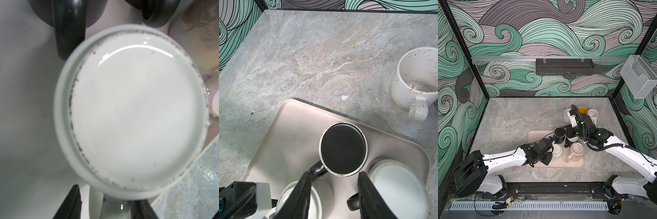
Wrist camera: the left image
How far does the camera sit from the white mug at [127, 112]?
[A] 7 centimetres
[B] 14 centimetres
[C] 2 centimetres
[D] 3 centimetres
A
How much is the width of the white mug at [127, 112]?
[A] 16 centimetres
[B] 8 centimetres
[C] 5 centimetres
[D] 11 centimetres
B
